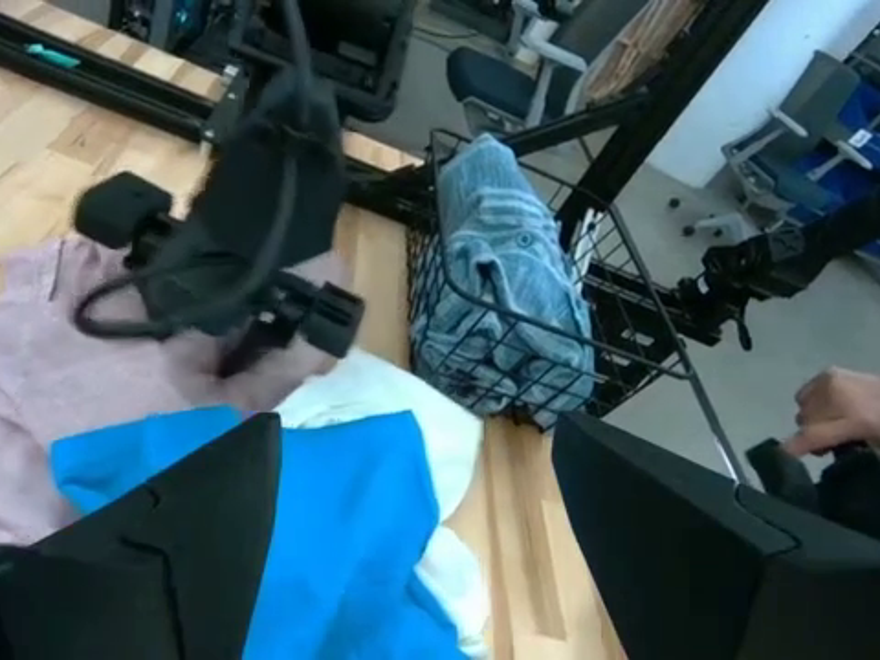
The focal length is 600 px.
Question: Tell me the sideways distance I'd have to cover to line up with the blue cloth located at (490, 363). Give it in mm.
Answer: right: 86 mm

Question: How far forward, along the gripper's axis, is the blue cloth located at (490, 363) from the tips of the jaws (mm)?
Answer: approximately 354 mm

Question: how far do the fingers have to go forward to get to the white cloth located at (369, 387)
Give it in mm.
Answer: approximately 298 mm

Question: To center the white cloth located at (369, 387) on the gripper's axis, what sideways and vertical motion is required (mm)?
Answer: left: 13 mm, down: 127 mm

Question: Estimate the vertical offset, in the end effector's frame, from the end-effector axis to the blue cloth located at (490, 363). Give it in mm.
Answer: down: 132 mm

